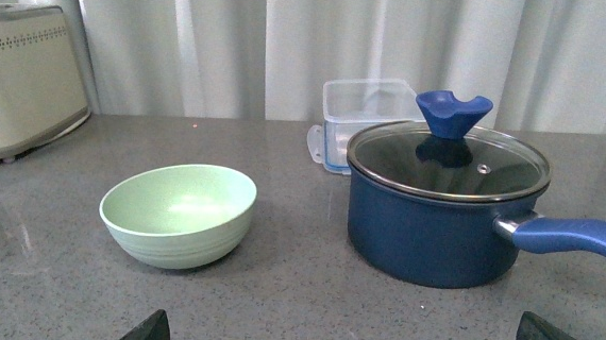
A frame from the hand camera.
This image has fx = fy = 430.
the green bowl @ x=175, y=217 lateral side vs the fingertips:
Left
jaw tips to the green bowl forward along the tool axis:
0.288 meters
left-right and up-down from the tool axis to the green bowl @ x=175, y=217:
Left 0.131 meters and down 0.130 meters
